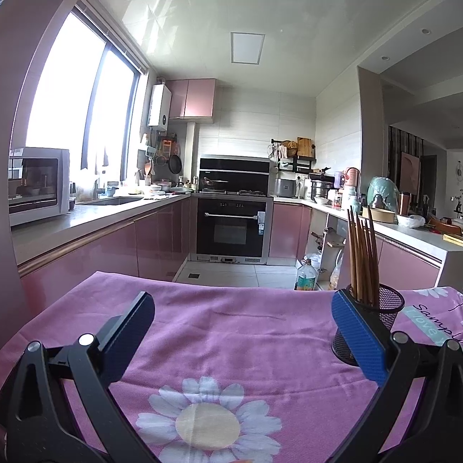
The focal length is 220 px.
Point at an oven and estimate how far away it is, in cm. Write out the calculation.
Location: (234, 225)
Opposite edges: (196, 226), (270, 231)
Size in pixels = √((270 − 196)² + (231 − 226)²) = 74 px
Actual size ≈ 80.3 cm
Distance = focal length × actual size / size in pixels = 220 × 80.3 / 74 = 238.7 cm
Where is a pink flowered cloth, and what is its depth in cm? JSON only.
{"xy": [234, 373], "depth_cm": 21.9}
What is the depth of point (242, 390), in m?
0.19
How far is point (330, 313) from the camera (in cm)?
35.1
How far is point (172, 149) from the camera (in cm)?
254.2
